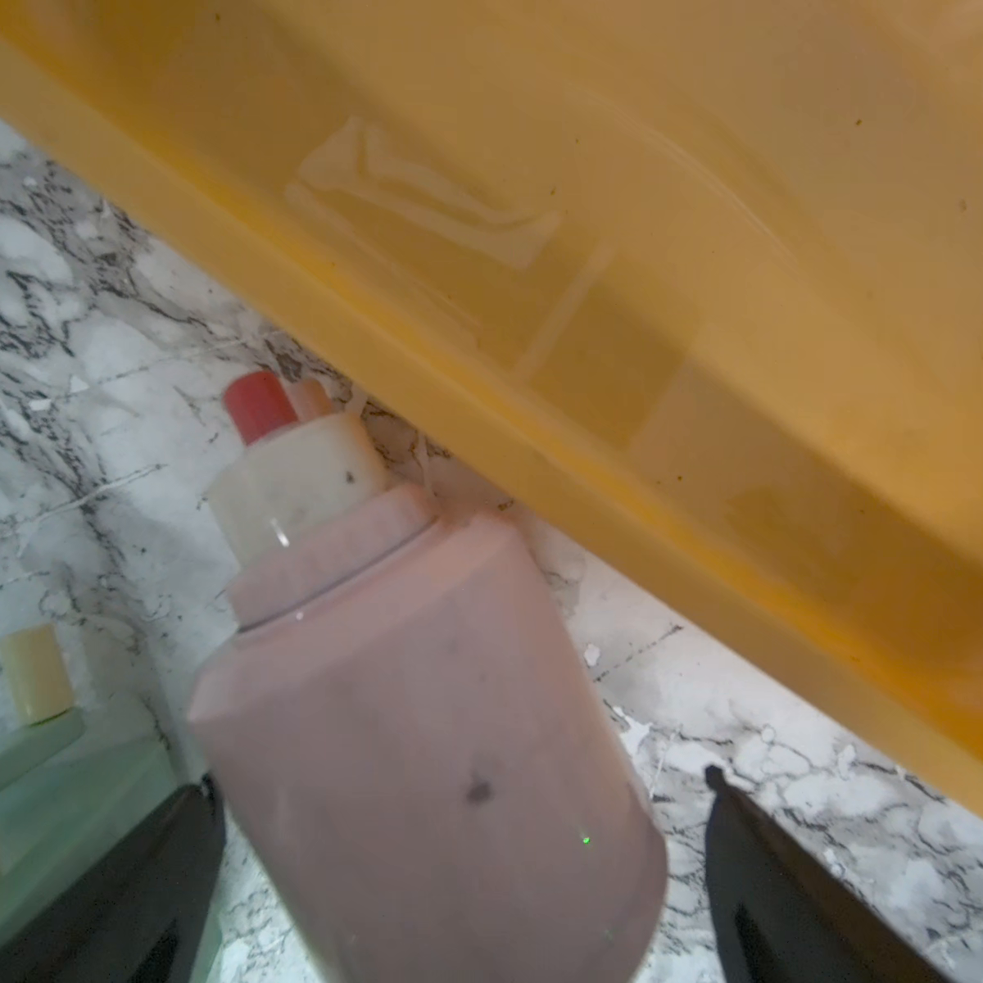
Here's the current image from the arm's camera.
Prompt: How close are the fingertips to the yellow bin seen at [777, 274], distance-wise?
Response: Approximately 14.9 cm.

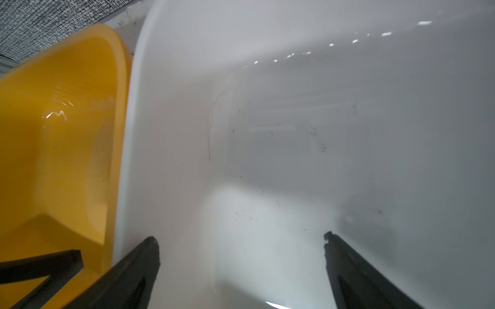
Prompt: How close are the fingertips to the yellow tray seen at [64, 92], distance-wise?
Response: Approximately 29.2 cm.

